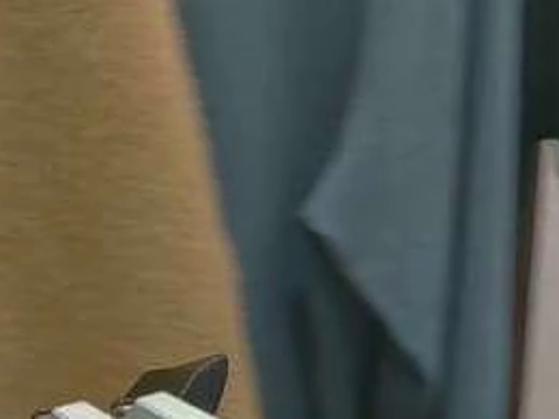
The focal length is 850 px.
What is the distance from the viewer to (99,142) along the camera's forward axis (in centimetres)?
19.9

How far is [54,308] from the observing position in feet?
0.657

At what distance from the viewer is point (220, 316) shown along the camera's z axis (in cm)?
21.8

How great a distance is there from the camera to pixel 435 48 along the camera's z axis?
0.410m

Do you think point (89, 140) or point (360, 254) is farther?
point (360, 254)

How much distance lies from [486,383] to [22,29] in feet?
1.015

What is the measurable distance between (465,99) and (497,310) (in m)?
0.107

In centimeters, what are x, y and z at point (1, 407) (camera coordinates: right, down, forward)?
(-6.1, 4.3, 19.7)

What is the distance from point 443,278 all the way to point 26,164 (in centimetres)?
26.6

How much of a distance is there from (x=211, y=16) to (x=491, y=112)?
15.9cm

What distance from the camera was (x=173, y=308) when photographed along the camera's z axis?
0.208 metres

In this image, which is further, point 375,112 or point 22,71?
point 375,112

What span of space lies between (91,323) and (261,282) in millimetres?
283

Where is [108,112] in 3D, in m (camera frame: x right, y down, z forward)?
(-0.038, -0.022, 0.198)

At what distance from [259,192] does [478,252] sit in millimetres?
128

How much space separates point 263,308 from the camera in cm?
48.4

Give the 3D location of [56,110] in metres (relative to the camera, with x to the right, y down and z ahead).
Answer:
(-0.049, -0.022, 0.195)

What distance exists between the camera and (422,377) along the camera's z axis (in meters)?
0.438

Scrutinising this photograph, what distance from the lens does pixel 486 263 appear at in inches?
16.38

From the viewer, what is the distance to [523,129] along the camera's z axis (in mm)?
502

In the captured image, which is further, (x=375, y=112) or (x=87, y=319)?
(x=375, y=112)
